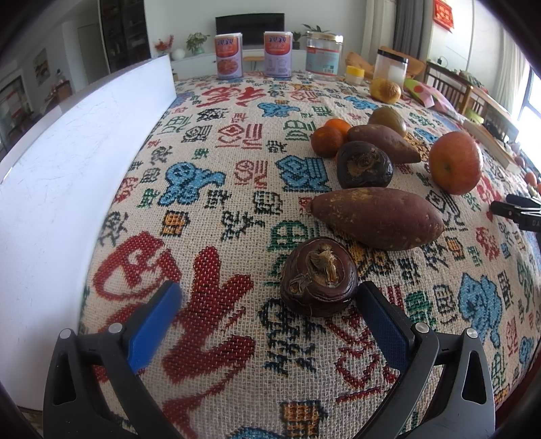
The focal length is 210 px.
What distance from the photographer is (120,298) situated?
106 millimetres

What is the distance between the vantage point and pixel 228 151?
19.8 centimetres

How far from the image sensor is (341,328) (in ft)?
0.323

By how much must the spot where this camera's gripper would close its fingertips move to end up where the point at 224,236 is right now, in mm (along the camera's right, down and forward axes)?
(-29, -26, 6)

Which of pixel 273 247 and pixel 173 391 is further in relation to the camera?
pixel 273 247

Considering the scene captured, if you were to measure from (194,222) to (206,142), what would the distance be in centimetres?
11.2

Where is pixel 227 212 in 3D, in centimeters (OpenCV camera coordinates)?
(-3.0, -0.8, 14.9)

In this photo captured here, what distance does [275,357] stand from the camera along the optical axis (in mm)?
90

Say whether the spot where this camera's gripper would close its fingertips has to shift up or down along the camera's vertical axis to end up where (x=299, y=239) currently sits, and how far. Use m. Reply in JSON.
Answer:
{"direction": "up", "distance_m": 0.024}

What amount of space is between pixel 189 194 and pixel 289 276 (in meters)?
0.109

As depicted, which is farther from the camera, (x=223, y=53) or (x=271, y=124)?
(x=223, y=53)

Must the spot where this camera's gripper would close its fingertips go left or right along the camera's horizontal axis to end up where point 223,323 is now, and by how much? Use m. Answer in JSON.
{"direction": "left", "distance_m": 0.023}

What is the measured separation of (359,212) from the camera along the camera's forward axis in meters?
0.114

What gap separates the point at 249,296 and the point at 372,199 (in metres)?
0.091

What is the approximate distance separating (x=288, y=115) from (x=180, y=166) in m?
0.159

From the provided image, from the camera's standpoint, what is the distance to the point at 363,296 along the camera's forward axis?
0.097 meters

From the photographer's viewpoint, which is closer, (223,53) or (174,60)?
(223,53)

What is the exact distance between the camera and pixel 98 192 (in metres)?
0.136

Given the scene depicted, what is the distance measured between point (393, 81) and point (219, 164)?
51.2 centimetres

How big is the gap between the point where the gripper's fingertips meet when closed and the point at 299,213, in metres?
0.051

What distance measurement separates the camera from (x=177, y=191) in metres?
0.164

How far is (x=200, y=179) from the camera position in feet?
0.565

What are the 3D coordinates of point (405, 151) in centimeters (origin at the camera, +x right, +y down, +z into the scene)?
(13.5, -7.1, 16.4)

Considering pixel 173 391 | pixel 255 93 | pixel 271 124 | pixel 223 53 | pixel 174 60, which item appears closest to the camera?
pixel 173 391

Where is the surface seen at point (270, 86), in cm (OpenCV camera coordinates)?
(0.5, -26.8, 34.6)

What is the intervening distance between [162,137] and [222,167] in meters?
0.123

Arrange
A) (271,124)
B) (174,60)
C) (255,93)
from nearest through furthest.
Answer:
(271,124) < (255,93) < (174,60)
